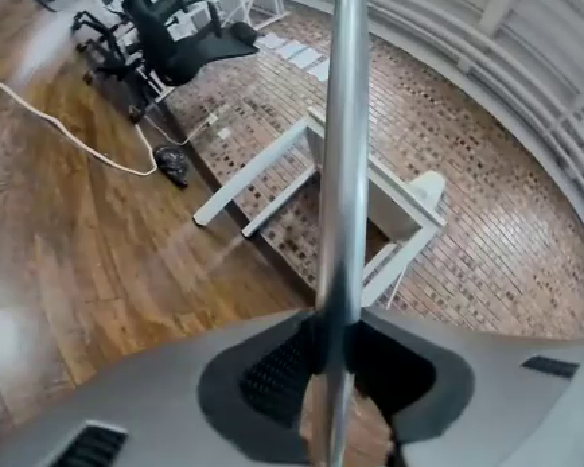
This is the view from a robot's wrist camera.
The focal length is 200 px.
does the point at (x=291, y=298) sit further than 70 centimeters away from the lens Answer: yes
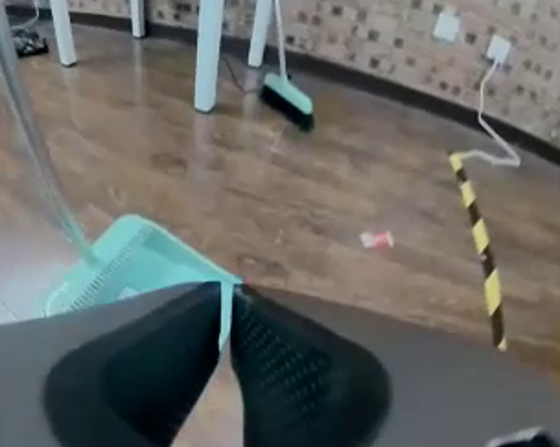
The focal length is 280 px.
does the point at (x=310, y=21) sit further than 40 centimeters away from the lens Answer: yes
